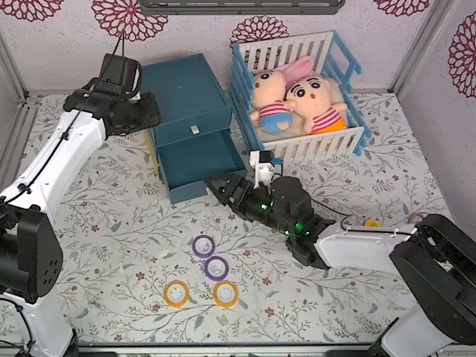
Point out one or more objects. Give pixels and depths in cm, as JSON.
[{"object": "plush doll blue striped shirt", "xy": [276, 118], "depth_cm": 103.4}, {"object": "plush doll orange striped shirt", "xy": [311, 98], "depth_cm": 102.6}]
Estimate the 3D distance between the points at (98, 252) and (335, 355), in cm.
54.0
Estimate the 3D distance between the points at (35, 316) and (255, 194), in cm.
43.6
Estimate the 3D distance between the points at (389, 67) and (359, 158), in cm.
34.7
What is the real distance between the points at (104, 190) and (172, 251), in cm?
24.3
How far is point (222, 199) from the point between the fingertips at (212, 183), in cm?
9.5
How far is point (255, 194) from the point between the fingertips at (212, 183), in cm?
11.5
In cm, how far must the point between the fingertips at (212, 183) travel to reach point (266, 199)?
13.8
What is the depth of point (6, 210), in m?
0.490
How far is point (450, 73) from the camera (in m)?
1.043
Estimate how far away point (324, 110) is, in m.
1.031
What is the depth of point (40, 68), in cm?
121.2
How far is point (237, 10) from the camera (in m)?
0.970
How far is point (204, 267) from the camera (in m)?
0.888
